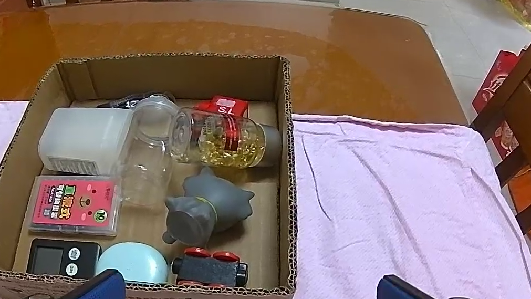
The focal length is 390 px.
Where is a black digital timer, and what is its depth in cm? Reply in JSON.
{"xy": [51, 257], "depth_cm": 30.6}
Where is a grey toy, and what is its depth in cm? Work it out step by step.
Pixel: (211, 205)
Edges: (165, 231), (235, 185)
Apparent size = √((235 − 165)² + (231 − 185)²) = 84 px
Real size ≈ 6.8 cm
Distance = focal length × real size ÷ apparent size = 390 × 6.8 ÷ 84 = 31.6 cm
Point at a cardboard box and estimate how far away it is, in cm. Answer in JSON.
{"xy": [264, 240], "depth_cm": 33.2}
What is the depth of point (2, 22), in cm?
56.2
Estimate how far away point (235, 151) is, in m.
0.324
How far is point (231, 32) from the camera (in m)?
0.537
